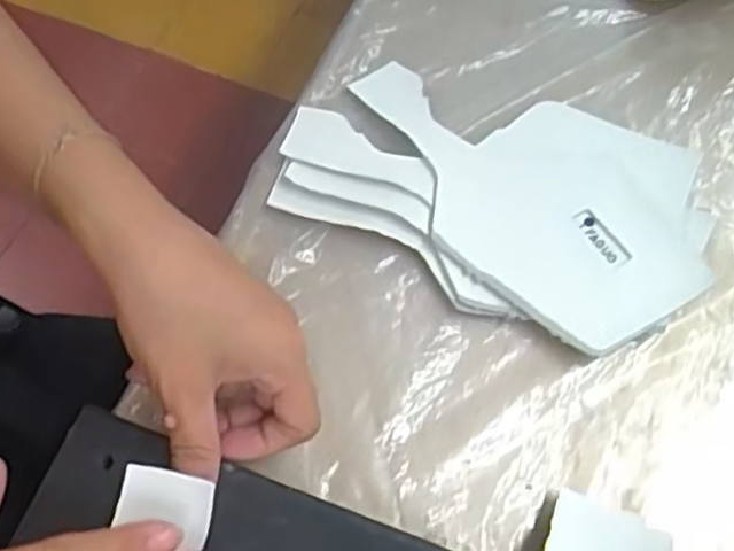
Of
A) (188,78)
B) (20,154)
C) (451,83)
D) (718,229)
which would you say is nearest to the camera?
(20,154)

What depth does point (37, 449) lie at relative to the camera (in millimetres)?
377

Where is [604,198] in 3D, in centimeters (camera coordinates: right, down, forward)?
(12.3, -4.0, 40.1)

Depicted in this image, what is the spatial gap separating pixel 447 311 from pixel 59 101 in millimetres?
200

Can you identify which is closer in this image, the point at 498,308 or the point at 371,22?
the point at 498,308

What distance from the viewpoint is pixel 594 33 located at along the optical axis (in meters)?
0.469

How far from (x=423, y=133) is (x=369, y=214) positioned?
0.058m

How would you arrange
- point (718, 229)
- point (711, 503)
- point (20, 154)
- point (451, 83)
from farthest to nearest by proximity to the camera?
1. point (451, 83)
2. point (718, 229)
3. point (711, 503)
4. point (20, 154)

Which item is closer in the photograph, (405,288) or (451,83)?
(405,288)

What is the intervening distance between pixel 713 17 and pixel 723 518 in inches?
12.06

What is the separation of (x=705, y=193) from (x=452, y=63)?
0.523 ft

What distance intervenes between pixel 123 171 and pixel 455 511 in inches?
7.96

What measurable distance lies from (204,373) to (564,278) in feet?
0.605

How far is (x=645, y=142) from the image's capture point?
1.384ft

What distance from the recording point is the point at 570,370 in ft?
1.227

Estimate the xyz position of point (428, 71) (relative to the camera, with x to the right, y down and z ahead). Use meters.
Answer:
(0.036, -0.118, 0.454)

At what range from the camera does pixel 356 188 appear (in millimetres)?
409

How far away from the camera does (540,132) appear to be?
423 mm

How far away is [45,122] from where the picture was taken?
310mm

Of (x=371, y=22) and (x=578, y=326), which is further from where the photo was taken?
(x=371, y=22)

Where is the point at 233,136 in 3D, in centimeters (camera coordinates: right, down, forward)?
(-23.8, -24.9, 139.2)

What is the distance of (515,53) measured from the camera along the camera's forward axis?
1.518 ft

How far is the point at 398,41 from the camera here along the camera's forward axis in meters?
0.466
